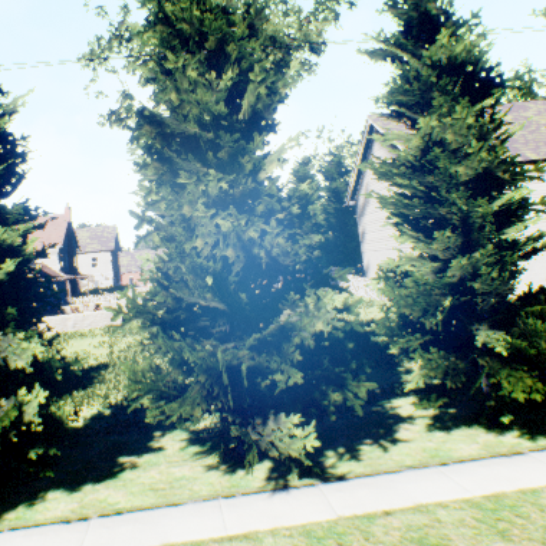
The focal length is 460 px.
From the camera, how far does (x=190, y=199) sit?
897 centimetres

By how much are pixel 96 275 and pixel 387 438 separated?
65415mm

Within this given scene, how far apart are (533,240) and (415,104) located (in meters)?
3.94

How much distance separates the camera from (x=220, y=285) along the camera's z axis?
938 cm

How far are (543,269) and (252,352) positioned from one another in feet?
61.1

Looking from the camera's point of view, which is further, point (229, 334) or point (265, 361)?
point (229, 334)

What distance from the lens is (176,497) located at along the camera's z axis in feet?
29.5

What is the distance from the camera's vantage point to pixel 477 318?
11363 millimetres

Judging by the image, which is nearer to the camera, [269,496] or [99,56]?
[269,496]

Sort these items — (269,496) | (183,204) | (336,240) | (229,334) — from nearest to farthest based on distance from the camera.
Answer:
(269,496)
(183,204)
(229,334)
(336,240)

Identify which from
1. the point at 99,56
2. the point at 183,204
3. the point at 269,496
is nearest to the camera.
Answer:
the point at 269,496

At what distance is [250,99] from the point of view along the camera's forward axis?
359 inches

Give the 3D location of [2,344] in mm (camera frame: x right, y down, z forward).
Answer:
(-5305, 1376, 8596)

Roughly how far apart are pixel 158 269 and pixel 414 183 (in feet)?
19.4

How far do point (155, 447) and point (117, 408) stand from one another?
2.93 m

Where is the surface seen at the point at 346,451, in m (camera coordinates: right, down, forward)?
(1.45, 3.66, 10.59)

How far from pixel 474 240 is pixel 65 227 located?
52308mm

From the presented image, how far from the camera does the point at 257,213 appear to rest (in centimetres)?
914

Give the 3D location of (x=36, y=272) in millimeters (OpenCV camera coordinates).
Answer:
(-4849, -22, 8911)

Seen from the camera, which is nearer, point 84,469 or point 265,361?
point 265,361

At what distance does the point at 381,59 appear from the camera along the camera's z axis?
38.0ft

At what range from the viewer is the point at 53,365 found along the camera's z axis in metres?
8.88

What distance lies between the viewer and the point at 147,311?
961 centimetres
